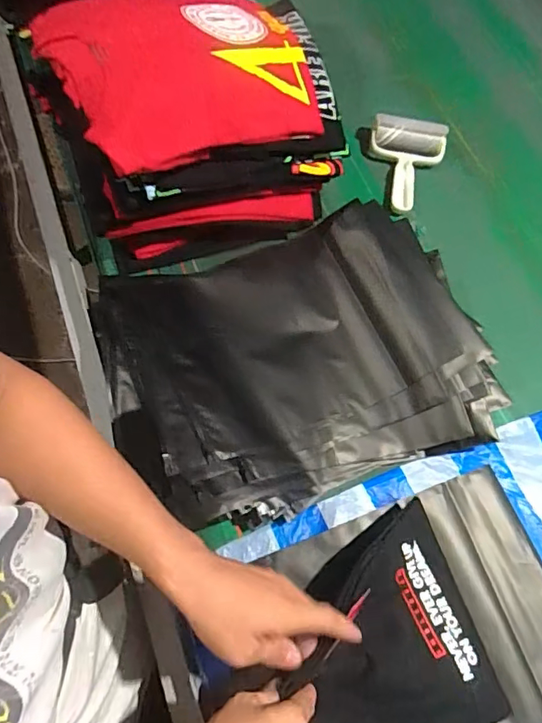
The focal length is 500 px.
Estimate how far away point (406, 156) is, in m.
0.75
